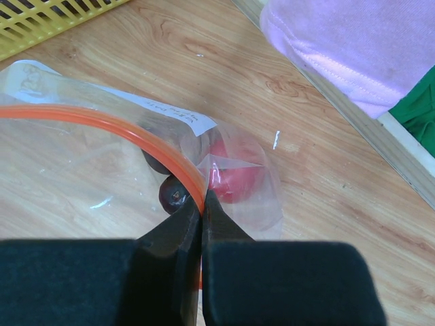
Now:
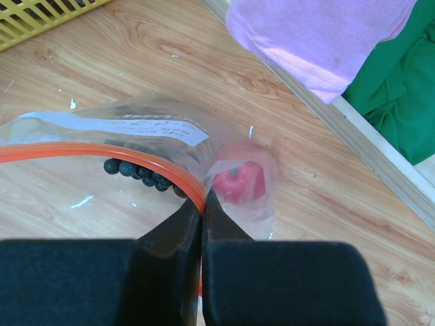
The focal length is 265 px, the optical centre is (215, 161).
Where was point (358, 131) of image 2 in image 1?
[396, 141]
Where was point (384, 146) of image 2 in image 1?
[425, 158]
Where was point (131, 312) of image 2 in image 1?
on the gripper
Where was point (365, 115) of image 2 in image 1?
[404, 123]
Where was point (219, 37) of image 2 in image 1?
[246, 36]
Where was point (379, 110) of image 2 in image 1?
[421, 118]
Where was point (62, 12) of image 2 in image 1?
[87, 9]
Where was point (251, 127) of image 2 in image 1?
[278, 132]
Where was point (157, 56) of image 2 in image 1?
[181, 55]
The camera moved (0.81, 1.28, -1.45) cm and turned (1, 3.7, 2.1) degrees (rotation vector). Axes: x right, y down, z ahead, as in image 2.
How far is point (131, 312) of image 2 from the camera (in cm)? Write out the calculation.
Match in image 1: it moves with the camera, so can't triangulate
Depth by eye ≈ 3.4 cm
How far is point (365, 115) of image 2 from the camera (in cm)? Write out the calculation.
Match in image 1: (404, 123)
Lens distortion: small
Corrected for the turn = (404, 123) rotated by (-1, -3.7, -2.1) degrees = (378, 123)
Parallax in x = 378 − 365 = 13 px
Pixels from centre = 378 − 215 = 163 px
Depth = (focal length × move right − pixels from centre × move ahead) ÷ parallax = (265 × 0.81 − 163 × (-1.45)) ÷ 13 = (214.65 − (-236.35)) ÷ 13 = 451 ÷ 13 = 34.7 cm
